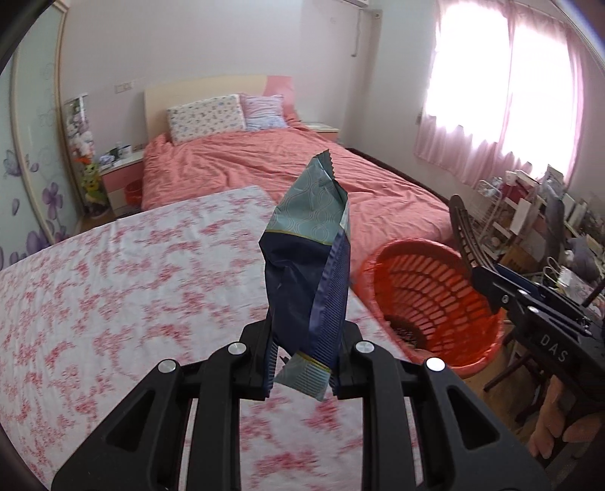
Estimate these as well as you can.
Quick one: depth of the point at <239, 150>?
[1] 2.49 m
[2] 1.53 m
2
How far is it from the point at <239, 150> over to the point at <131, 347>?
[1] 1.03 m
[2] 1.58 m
2
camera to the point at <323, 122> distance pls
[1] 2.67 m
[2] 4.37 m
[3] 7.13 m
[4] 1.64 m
1
